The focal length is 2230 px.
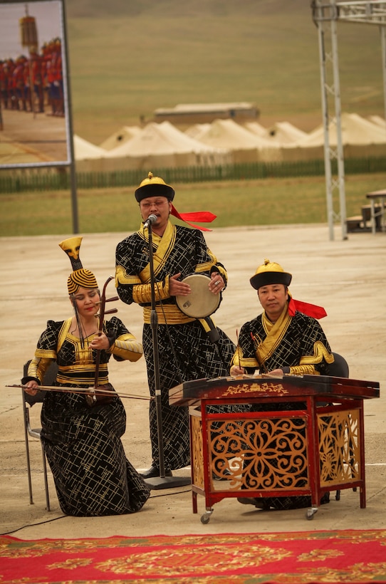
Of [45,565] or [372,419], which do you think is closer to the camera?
[45,565]

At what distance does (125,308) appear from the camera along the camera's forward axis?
2925 cm

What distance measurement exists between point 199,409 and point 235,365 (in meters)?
0.51

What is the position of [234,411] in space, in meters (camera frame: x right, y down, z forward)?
(0.25, 0.71, 13.30)

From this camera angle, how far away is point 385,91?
5237cm

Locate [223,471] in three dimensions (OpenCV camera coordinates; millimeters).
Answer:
(153, 905, 11248)

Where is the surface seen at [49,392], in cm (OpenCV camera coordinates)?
(-78, 54, 1204)

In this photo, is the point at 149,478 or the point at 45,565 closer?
the point at 45,565

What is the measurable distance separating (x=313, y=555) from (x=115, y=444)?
2.66 m

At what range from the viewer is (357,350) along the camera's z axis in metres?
21.2

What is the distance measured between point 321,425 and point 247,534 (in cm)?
95

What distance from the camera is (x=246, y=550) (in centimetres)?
969

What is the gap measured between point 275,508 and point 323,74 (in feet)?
105

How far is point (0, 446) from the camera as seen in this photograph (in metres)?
15.3

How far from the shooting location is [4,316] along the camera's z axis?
29277mm

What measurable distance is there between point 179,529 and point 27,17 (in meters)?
44.4

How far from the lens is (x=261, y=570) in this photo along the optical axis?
8972 millimetres

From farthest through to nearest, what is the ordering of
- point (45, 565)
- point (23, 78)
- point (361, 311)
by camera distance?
point (23, 78) > point (361, 311) > point (45, 565)

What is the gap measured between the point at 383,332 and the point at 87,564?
13.9 m

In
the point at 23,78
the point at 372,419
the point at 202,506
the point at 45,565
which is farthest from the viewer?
the point at 23,78

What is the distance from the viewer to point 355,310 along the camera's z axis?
26.6m

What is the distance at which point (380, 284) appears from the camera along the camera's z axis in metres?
31.3

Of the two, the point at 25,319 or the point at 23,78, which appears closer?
the point at 25,319
